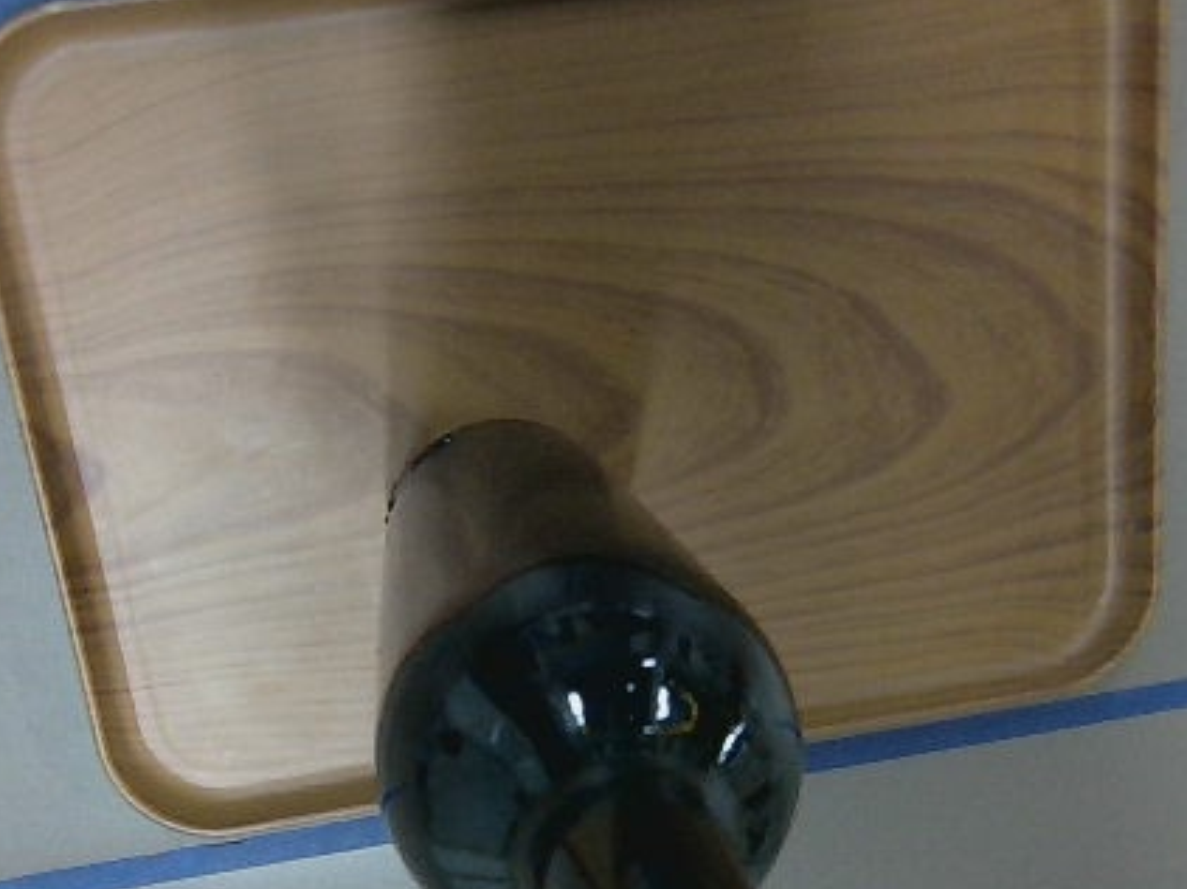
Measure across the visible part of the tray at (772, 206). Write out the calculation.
Physical size: about 31.5 cm
Edge pixels: (27, 435), (1157, 290)
Apparent size = sqrt((1157 - 27)^2 + (435 - 290)^2) = 1139 px
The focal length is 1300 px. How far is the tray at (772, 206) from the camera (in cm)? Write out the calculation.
Distance = focal length * physical size / apparent size = 1300 * 31.5 / 1139 = 36.0 cm
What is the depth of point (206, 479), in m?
0.354
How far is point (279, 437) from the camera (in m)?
0.353
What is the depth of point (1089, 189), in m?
0.358
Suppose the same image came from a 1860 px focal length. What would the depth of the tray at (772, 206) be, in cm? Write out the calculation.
Distance = focal length * physical size / apparent size = 1860 * 31.5 / 1139 = 51.4 cm
